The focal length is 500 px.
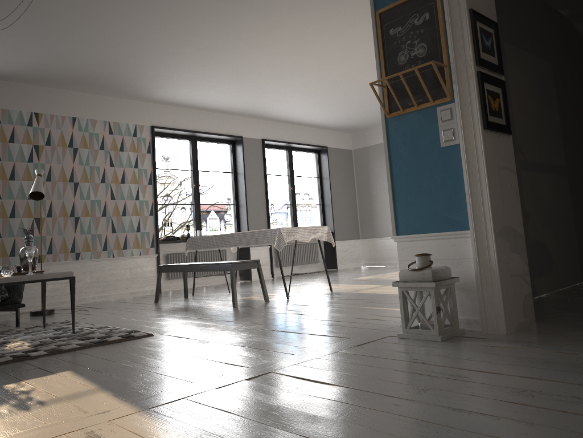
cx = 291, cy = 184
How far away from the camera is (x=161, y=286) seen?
26.5ft

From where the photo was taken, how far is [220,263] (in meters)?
5.37

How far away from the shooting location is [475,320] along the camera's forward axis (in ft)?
9.76

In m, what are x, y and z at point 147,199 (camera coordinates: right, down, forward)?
(-2.23, 0.24, 7.80)

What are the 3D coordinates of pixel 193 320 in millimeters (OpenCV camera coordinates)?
(-850, 1184, 4385)

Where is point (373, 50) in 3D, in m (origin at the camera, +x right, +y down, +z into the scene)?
(1.06, -1.73, 6.52)

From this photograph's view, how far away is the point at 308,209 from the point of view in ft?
178

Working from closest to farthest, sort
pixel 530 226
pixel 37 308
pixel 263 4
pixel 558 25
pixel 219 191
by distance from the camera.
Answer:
pixel 530 226, pixel 263 4, pixel 558 25, pixel 37 308, pixel 219 191

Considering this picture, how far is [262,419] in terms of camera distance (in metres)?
1.74

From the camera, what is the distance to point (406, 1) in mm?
3395

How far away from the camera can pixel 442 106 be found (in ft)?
10.4

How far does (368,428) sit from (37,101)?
6.74m

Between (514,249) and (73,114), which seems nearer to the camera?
(514,249)

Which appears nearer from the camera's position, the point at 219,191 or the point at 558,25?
the point at 558,25

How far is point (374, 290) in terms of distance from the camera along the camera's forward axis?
583 centimetres

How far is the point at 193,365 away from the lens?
8.66 ft

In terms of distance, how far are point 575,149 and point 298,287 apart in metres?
3.81

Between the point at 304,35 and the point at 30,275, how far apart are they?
12.6 ft

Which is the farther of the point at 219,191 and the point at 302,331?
the point at 219,191

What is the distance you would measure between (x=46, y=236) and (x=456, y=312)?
567cm

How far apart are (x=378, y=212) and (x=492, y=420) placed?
30.8 ft

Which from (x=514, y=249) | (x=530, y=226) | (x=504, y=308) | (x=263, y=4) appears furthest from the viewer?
(x=263, y=4)

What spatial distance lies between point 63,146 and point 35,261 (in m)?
3.12
